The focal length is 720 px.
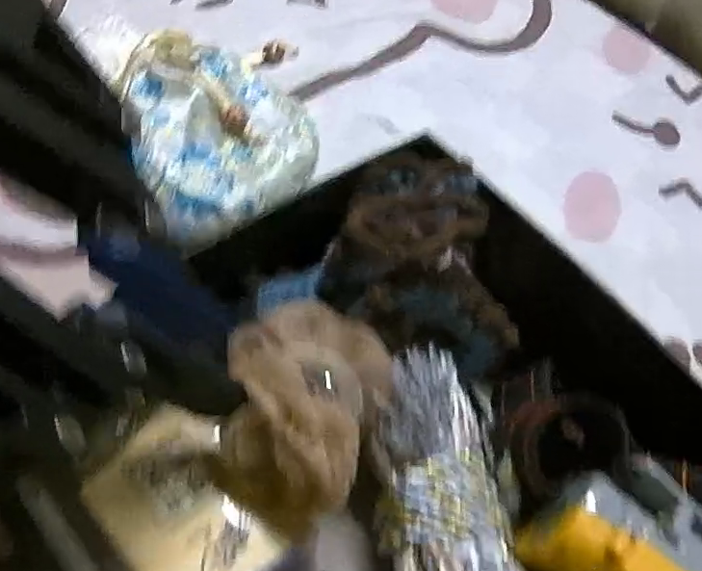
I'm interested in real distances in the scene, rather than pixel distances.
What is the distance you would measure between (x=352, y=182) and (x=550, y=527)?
122 millimetres

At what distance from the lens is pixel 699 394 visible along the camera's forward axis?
190 mm

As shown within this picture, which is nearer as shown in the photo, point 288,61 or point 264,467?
point 264,467

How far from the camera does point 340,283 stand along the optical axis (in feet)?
0.683

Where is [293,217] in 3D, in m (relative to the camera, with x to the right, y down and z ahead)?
(-0.018, -0.021, 0.223)

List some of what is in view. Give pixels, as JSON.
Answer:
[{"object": "silver cord tassel", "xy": [438, 460]}]

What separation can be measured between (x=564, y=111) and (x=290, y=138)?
0.478 ft

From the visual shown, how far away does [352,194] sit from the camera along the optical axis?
0.234 m

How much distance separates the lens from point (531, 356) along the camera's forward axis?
237mm

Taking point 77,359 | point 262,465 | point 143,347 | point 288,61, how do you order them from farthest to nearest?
1. point 288,61
2. point 262,465
3. point 143,347
4. point 77,359

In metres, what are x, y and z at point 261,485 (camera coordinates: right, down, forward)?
(-0.026, 0.055, 0.192)

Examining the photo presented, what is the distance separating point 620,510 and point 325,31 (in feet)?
1.007

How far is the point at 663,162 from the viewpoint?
340 mm

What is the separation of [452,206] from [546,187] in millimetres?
136

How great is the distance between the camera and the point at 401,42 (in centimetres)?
38.2

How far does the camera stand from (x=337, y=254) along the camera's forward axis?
0.207 m

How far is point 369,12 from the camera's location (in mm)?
400

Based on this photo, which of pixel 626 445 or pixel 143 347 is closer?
pixel 143 347
